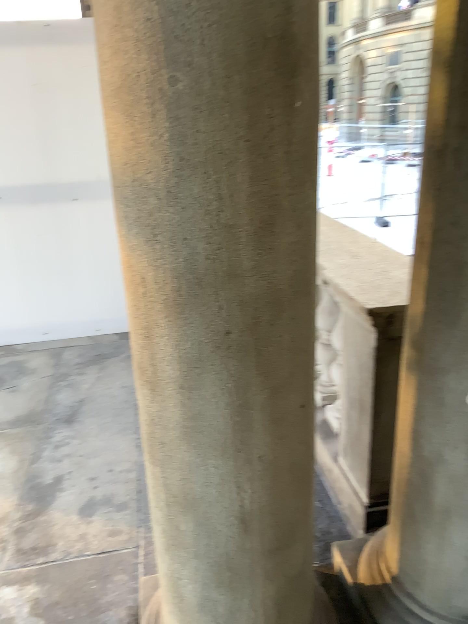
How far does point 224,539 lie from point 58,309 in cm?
300

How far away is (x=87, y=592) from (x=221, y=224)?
60.1 inches

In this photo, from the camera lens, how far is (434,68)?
41.3 inches

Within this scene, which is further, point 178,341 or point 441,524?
point 441,524

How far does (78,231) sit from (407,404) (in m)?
2.90

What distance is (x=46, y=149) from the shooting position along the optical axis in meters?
3.41

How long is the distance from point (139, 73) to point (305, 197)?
1.17 feet

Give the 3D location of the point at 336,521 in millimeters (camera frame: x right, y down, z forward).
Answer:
(386, 808, 1932)

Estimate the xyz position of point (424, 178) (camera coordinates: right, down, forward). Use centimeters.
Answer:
(42, -28, 113)

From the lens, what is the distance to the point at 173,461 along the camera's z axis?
109cm

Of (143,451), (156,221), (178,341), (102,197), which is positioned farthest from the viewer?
(102,197)

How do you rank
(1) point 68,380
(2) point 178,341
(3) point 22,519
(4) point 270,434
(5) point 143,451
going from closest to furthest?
(2) point 178,341 → (4) point 270,434 → (5) point 143,451 → (3) point 22,519 → (1) point 68,380

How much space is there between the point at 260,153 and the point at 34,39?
2.98 meters

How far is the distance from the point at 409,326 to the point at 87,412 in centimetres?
212

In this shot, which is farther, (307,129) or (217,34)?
(307,129)

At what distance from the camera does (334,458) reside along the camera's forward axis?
2.12m

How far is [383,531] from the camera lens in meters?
1.59

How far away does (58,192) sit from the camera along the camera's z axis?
353 centimetres

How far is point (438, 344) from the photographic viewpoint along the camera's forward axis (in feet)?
3.88

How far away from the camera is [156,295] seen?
0.95 m

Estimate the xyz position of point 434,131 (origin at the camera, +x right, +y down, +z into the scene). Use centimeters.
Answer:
(42, -36, 107)

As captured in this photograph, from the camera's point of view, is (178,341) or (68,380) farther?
(68,380)

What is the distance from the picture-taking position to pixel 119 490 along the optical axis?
7.42 ft
